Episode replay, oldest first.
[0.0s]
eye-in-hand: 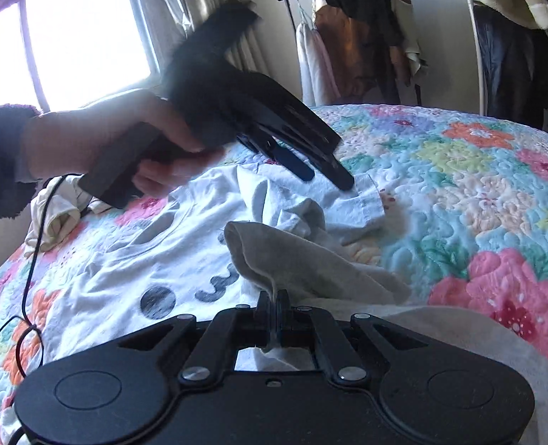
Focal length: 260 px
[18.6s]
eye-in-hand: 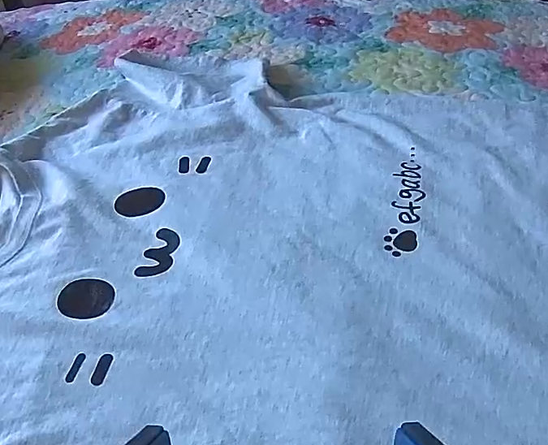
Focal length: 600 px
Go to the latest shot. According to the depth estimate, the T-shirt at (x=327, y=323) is 430mm from the camera.
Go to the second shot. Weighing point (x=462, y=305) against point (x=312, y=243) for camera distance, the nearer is point (x=462, y=305).
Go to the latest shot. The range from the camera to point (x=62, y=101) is 766mm.
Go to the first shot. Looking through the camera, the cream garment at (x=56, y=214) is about 472mm away.
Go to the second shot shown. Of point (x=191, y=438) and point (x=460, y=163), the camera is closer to point (x=191, y=438).
